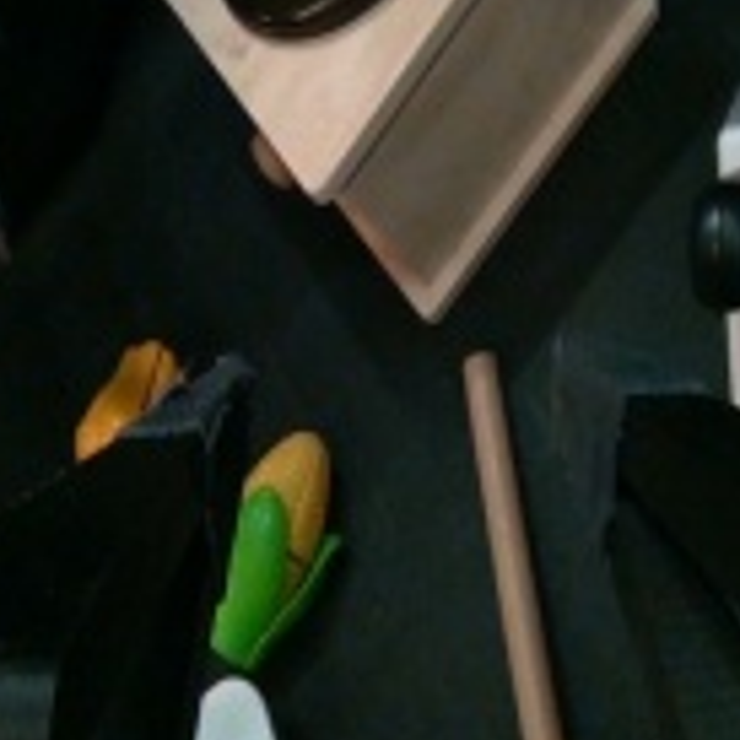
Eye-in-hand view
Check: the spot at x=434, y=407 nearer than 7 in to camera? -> no
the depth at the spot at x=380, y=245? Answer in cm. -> 36.6 cm
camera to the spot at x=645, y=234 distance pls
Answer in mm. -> 365 mm
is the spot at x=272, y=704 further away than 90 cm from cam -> no
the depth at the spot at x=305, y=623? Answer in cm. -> 39.6 cm
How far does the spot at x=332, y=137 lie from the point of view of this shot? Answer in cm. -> 30.6 cm
